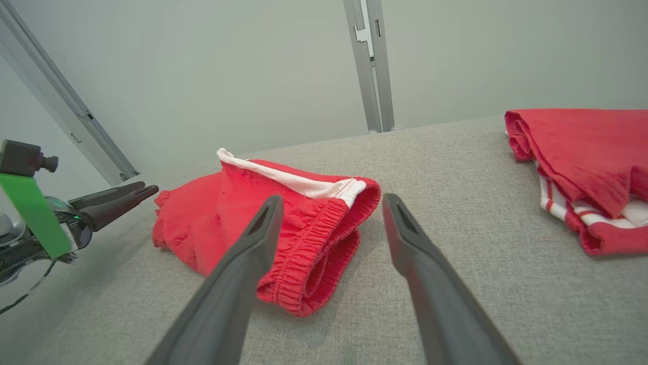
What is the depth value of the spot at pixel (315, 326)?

Looks like 0.175 metres.

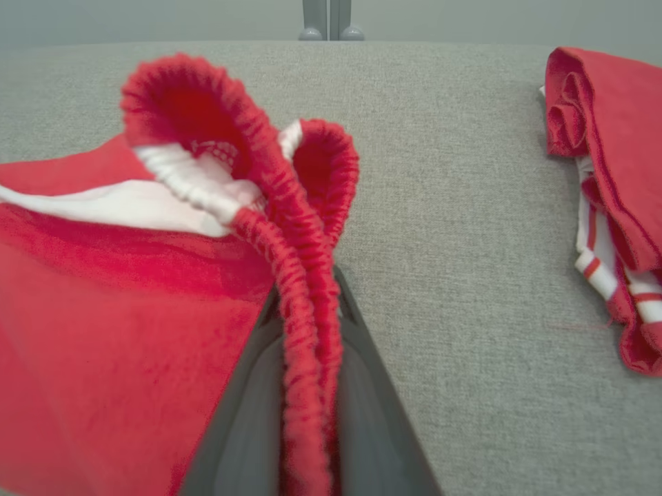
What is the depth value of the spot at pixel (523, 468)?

Looks like 0.127 metres.

